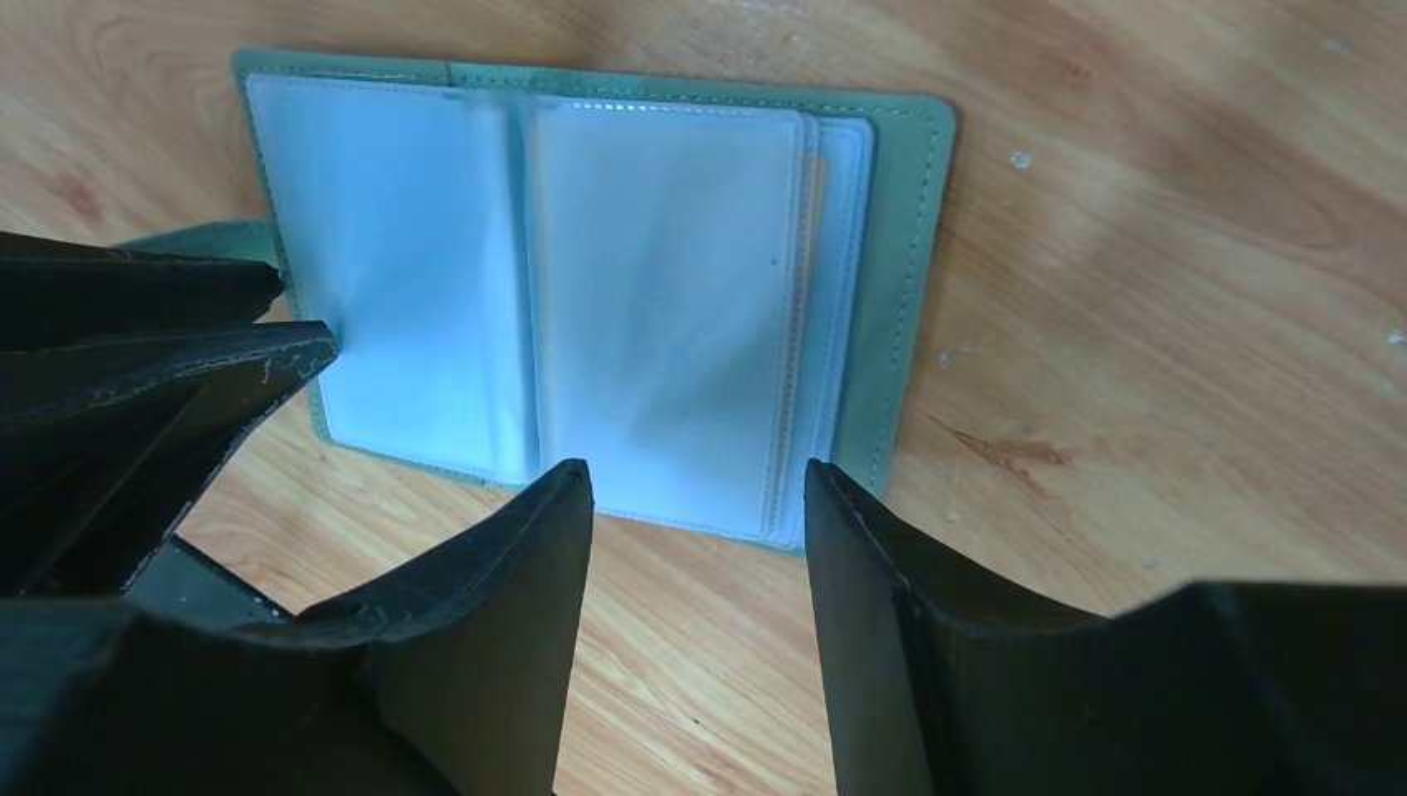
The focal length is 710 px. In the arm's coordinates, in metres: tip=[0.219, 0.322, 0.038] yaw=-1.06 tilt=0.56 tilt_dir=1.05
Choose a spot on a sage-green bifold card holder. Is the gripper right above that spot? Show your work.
Sage-green bifold card holder: at (603, 257)
Where the gripper would land: (694, 444)
Gap right in the picture ≈ -0.019 m
Gap up in the picture ≈ 0.043 m
Picture right, in the arm's axes = (cos(yaw), sin(yaw)) = (cos(-1.06), sin(-1.06)) = (0.489, -0.872)
Picture up, in the arm's axes = (-sin(yaw), cos(yaw)) = (0.872, 0.489)
Move = gap right · picture right + gap up · picture up = -0.019 · (0.489, -0.872) + 0.043 · (0.872, 0.489) = (0.028, 0.038) m
New position = tip + move = (0.219, 0.322) + (0.028, 0.038) = (0.247, 0.360) m
Distance to move = √(0.028² + 0.038²) = 0.047 m
Lined up (within 0.02 m)? 0.047 ≥ 0.02, so no
